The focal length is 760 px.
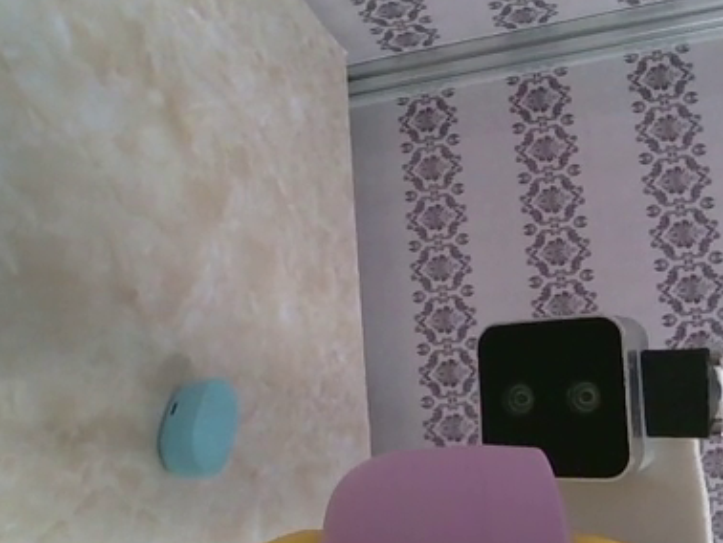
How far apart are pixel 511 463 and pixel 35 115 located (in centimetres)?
35.3

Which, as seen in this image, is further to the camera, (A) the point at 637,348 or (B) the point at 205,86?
(B) the point at 205,86

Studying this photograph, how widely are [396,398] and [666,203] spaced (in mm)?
362

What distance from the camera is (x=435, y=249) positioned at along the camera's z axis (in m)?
0.857

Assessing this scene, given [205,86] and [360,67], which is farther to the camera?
[360,67]

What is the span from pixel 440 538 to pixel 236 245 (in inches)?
19.26

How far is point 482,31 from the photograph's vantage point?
847mm

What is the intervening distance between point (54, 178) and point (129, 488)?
16.1cm

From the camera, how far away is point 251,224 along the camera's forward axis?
0.578 metres

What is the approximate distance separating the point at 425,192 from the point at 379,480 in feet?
2.650

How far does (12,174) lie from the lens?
1.172 ft

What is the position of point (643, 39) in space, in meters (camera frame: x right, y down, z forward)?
(0.312, -0.257, 0.812)

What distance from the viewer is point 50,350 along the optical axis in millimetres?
363

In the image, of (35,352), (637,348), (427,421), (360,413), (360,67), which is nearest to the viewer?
(637,348)

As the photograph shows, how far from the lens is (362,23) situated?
2.713 ft

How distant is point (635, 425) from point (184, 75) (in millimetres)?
419

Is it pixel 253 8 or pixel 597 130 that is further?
pixel 597 130

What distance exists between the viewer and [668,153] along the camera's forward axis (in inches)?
31.08

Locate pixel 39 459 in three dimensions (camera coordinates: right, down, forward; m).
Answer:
(-0.142, 0.084, 0.344)

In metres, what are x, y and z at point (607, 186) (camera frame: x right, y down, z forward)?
(0.269, -0.093, 0.805)

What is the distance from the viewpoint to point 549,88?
2.791 ft

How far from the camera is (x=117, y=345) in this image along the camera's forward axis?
409 mm

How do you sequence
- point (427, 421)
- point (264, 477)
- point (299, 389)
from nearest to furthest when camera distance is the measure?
1. point (264, 477)
2. point (299, 389)
3. point (427, 421)
